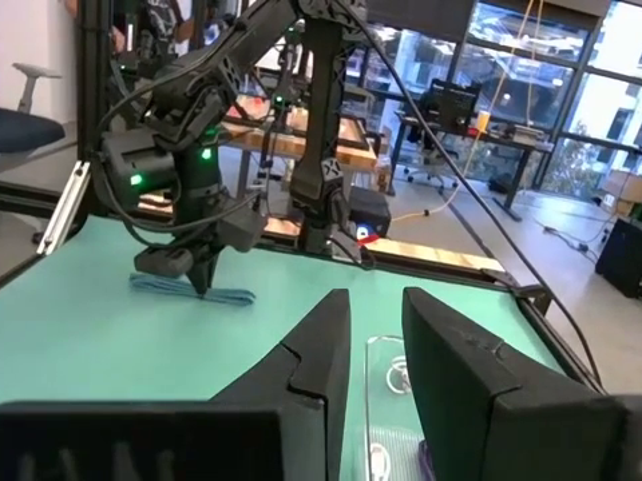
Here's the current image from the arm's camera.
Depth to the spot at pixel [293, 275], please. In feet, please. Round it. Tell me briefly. 2 feet, roughly.
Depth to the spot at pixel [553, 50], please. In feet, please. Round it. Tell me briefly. 13 feet, roughly.
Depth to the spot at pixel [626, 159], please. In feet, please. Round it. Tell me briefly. 14 feet, roughly.
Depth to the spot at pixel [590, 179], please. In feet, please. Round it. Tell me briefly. 15 feet, roughly.
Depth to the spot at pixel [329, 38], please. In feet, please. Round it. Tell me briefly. 2 feet, roughly.
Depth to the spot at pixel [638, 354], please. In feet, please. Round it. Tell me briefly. 7 feet, roughly.
